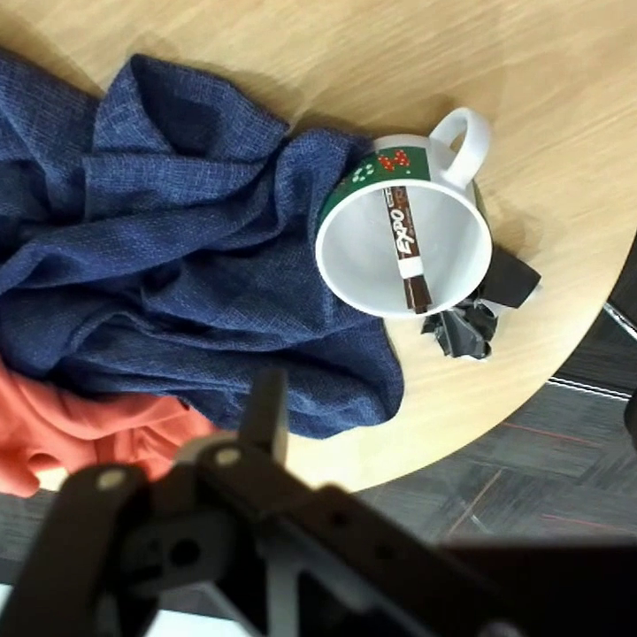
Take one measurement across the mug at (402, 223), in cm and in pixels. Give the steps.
Real span ~ 12.9 cm
Endpoints: (401, 135), (405, 317)
Apparent span = sqrt((405 - 401)**2 + (317 - 135)**2) = 182 px
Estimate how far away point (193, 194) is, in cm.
47.3
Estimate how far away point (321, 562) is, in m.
0.09
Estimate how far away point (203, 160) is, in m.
0.46
